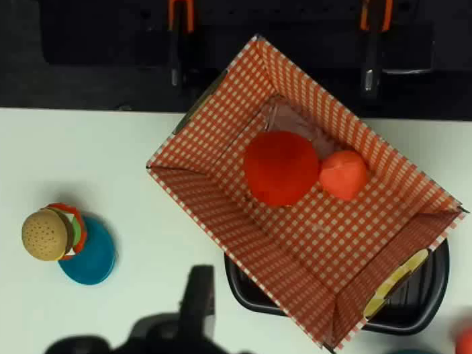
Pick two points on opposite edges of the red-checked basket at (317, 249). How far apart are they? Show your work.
Actual span: about 18.2 cm
Edges: (239, 267), (362, 121)
Span in the image = sqrt((362 - 239)^2 + (267 - 121)^2) = 191 px
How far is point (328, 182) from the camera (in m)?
0.52
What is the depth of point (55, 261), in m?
0.72
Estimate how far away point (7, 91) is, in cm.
165.6
